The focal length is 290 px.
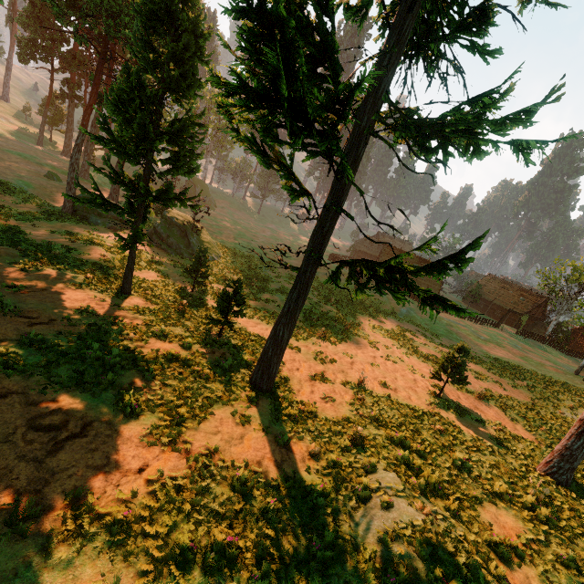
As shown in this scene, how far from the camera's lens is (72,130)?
50219mm

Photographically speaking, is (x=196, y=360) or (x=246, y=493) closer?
(x=246, y=493)

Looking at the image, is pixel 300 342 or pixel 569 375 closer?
pixel 300 342

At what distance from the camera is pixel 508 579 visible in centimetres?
705

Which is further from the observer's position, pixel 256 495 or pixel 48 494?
pixel 256 495

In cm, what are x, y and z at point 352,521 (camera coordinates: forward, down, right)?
(743, 584, 154)

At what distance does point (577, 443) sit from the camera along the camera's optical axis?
1152 centimetres

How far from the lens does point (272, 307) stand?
24344mm

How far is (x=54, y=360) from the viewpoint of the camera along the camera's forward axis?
8.93 metres

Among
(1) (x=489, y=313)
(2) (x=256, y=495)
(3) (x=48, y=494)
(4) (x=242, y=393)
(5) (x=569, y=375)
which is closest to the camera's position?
(3) (x=48, y=494)

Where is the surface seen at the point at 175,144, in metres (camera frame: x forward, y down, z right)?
(13.52, -6.82, -5.39)

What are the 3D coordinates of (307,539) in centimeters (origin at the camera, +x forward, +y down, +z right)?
(650, 551, 34)

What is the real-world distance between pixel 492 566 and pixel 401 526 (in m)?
2.36

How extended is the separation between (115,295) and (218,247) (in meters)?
21.4

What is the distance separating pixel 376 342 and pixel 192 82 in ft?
68.5

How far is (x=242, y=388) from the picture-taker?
38.2ft

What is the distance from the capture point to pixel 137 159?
13117mm

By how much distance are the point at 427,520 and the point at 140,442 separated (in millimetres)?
7450

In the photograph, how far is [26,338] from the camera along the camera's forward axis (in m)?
9.74

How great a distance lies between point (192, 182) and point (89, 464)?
64.4 metres

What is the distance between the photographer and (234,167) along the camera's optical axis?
74312mm

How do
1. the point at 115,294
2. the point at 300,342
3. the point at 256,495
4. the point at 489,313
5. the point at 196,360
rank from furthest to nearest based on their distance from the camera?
the point at 489,313
the point at 300,342
the point at 115,294
the point at 196,360
the point at 256,495

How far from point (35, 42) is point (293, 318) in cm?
5941
